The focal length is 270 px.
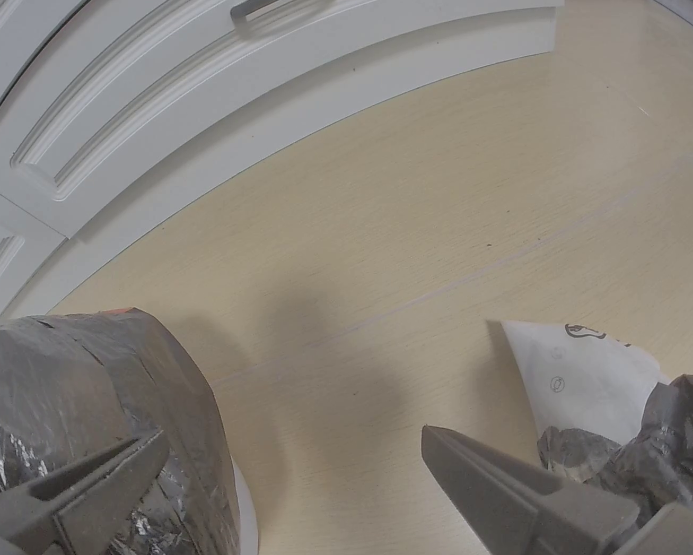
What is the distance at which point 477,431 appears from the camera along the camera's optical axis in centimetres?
16.0

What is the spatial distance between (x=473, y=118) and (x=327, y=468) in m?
0.367

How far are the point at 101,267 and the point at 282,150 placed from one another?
35.5cm

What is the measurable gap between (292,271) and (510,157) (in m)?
0.243

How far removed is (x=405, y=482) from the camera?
154 millimetres

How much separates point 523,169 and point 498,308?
0.474 feet

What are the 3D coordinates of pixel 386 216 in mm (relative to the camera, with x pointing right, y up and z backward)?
(37, 55, -251)

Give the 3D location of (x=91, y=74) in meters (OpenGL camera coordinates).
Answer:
(-0.225, 0.203, -0.153)

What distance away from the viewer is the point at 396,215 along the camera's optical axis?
0.816 ft

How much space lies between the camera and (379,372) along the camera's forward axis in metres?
0.193

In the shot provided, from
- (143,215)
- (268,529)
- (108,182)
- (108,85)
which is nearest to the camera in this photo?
(268,529)

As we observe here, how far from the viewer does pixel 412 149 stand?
28.1cm

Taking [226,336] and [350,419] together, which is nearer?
[350,419]

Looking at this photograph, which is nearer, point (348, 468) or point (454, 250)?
point (348, 468)

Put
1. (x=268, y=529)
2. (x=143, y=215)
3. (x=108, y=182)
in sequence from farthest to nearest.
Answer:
(x=143, y=215), (x=108, y=182), (x=268, y=529)

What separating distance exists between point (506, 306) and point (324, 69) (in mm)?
290

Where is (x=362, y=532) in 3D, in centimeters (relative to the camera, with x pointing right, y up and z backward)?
(1.9, -16.8, -14.2)

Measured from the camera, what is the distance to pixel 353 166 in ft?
0.949

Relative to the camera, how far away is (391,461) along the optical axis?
0.533 feet

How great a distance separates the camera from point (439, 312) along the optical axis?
0.666 ft

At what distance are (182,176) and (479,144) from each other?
34.5 centimetres

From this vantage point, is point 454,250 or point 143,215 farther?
point 143,215

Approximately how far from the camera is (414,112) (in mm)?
308
